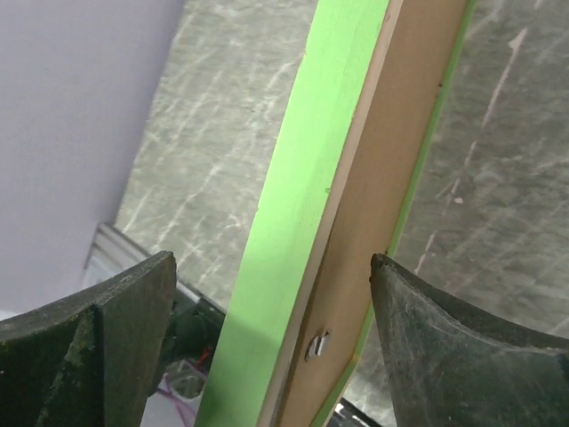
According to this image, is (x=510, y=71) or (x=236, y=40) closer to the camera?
(x=510, y=71)

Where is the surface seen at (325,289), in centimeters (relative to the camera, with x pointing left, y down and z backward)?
(-1.5, 2.8, -14.1)

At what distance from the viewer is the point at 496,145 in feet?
1.228

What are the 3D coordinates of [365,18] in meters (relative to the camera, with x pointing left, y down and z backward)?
(-0.024, -0.056, -0.111)

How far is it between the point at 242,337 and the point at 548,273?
339mm

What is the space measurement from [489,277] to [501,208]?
67 mm

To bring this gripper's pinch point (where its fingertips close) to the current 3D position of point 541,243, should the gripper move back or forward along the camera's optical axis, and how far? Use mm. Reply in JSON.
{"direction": "forward", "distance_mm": 201}

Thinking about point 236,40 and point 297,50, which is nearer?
point 297,50

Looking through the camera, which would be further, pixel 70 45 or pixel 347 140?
pixel 70 45

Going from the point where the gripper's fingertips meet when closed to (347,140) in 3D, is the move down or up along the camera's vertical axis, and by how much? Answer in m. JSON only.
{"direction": "up", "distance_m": 0.039}

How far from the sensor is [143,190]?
0.655 m

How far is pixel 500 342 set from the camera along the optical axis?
0.065 meters

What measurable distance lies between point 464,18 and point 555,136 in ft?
0.486

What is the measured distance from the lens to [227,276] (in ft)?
1.790

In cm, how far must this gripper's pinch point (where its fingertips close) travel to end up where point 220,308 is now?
43.0

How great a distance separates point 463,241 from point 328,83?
325 mm

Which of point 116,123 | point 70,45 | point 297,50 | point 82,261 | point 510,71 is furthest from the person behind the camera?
point 82,261

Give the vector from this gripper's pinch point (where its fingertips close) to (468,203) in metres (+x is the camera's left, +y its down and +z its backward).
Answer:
(-0.190, -0.028, -0.235)

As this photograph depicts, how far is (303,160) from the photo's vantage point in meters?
0.116

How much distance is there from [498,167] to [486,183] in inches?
0.72

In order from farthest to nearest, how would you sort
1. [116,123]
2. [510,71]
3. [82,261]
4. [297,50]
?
[82,261] > [116,123] > [297,50] > [510,71]

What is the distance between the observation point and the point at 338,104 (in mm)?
113

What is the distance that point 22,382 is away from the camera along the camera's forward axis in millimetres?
63

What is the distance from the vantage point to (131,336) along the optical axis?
0.348 ft

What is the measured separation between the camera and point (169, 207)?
0.618 meters

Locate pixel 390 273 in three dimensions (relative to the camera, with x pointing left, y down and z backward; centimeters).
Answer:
(-3.2, 1.8, -11.8)

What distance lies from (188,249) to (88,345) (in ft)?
1.695
